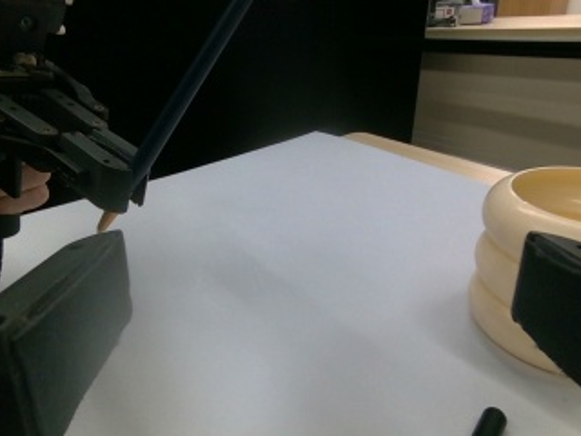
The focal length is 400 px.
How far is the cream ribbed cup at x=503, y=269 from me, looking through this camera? 23 cm
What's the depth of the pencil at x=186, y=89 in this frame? 15 cm
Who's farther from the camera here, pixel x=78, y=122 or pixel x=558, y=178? Pixel x=558, y=178
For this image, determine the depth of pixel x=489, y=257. 25 cm
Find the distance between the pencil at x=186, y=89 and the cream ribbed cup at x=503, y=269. 20 cm
